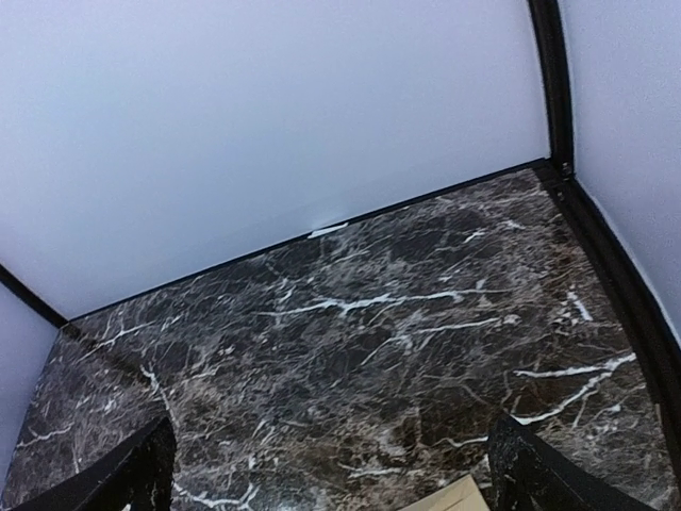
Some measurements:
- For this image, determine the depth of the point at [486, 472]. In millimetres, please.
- 244 mm
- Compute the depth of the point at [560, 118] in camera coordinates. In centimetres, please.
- 39.8 cm
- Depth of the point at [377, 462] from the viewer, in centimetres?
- 29.1 cm
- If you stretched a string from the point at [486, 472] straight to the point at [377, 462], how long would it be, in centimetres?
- 9.8 cm
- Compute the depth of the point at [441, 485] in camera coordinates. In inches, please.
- 9.9 in
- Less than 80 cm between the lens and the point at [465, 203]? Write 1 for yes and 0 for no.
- 1
